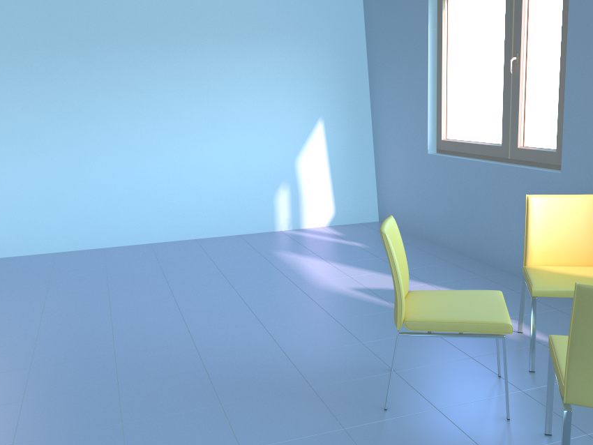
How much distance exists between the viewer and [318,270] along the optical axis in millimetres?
4343

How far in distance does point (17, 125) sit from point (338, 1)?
9.83ft

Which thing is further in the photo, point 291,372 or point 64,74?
point 64,74

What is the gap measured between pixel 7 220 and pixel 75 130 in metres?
0.92

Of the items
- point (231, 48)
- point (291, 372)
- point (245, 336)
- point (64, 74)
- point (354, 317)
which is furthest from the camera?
point (231, 48)

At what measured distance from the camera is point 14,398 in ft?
8.57

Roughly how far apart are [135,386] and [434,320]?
4.33 feet

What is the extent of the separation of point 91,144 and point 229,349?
2771mm

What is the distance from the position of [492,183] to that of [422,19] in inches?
58.9

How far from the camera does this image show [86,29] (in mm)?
5024

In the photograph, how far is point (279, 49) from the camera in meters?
5.52

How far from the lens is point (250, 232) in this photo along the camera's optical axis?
559 cm

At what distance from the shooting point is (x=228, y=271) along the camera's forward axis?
4401 mm

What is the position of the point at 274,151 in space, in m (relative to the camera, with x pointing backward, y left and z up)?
(-5.56, 0.20, 0.64)

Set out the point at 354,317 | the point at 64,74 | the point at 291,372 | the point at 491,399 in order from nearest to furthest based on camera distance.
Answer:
the point at 491,399, the point at 291,372, the point at 354,317, the point at 64,74

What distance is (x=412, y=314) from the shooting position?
2.36 metres

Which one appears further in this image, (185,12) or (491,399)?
(185,12)

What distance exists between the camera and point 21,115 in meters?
4.92

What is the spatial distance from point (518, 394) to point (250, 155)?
3518mm

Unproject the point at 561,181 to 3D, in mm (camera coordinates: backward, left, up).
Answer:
(-3539, -1508, 233)

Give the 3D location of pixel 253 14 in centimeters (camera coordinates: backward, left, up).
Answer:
(-544, 38, 183)

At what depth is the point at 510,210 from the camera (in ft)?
13.1

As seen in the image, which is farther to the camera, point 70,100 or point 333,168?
point 333,168
